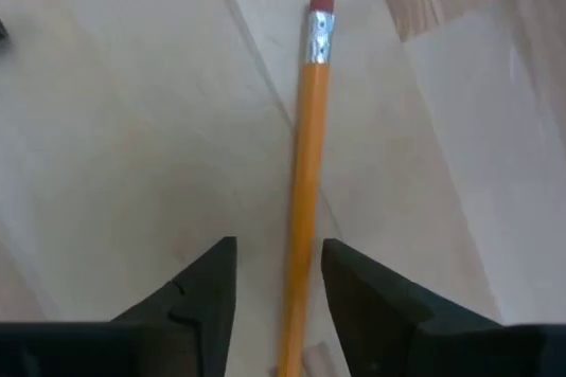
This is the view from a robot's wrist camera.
Input: How much space is there between your fingertips and the orange pencil? A rough figure will do.
Output: 4 centimeters
